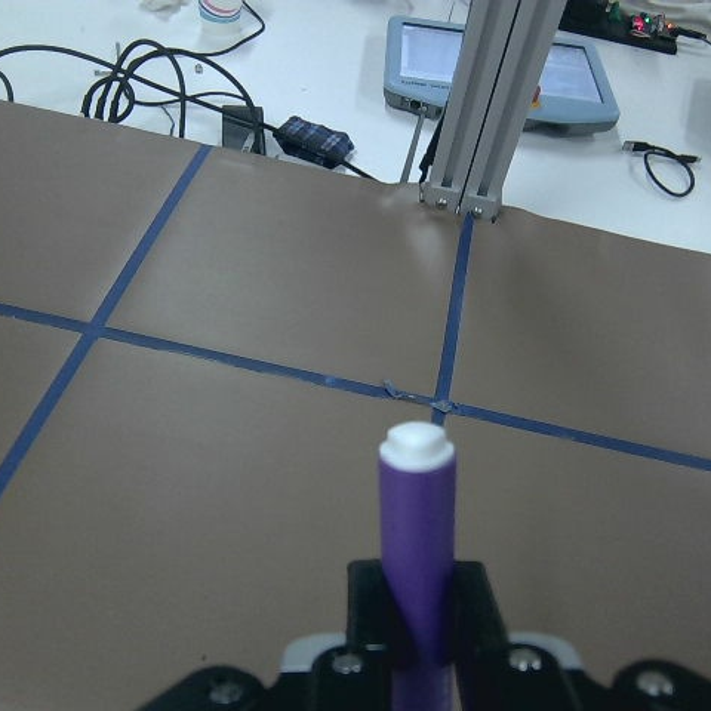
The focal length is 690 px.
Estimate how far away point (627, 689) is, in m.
0.103
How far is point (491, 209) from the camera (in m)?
0.589
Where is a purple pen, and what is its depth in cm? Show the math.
Location: (415, 455)
Edges: (384, 566), (452, 566)
Apparent size = 452 − 384 = 68 px
Actual size ≈ 1.4 cm
Distance = focal length × actual size / apparent size = 690 × 1.4 / 68 = 14.2 cm
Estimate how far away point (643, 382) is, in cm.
50.7
